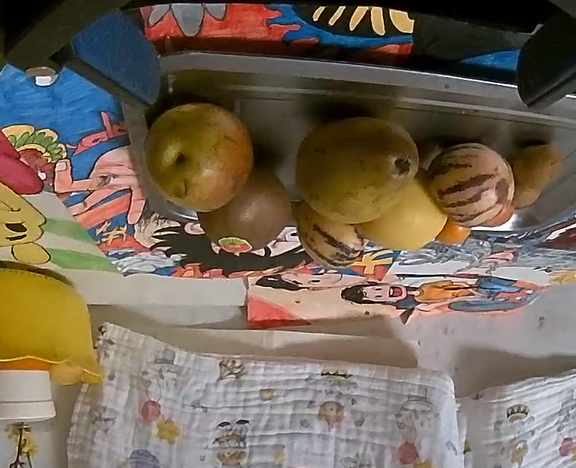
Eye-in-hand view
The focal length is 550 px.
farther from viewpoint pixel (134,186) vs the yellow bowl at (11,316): The yellow bowl at (11,316)
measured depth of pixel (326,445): 614 millimetres
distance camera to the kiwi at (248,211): 314 millimetres
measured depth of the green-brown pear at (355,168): 253 millimetres
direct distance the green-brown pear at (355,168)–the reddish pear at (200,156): 71 millimetres
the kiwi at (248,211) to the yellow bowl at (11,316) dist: 297 millimetres
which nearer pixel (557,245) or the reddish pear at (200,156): The reddish pear at (200,156)
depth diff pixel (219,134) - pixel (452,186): -50 millimetres
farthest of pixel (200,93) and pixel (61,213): Pixel (61,213)
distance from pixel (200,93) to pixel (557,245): 358 millimetres
